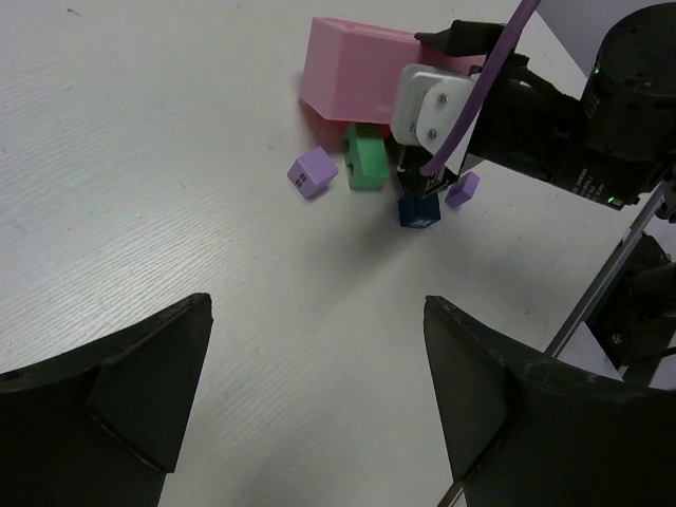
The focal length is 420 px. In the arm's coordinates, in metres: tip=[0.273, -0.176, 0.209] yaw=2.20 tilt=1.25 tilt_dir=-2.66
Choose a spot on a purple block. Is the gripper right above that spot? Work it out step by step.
Purple block: at (311, 173)
Where the gripper would land: (224, 355)
Offset right in the image ≈ 0.056 m
Offset up in the image ≈ 0.155 m
Image right, in the arm's axes = (cos(yaw), sin(yaw)) = (cos(2.20), sin(2.20)) = (-0.589, 0.808)
Image up, in the arm's axes = (-sin(yaw), cos(yaw)) = (-0.808, -0.589)
Move = offset right × image right + offset up × image up = 0.056 × (-0.589, 0.808) + 0.155 × (-0.808, -0.589) = (-0.158, -0.046) m
Goal = tip + move = (0.273, -0.176) + (-0.158, -0.046) = (0.115, -0.222) m
Distance to move = √((-0.158)² + (-0.046)²) = 0.165 m
Lined up (within 0.02 m)? 0.165 ≥ 0.02, so no
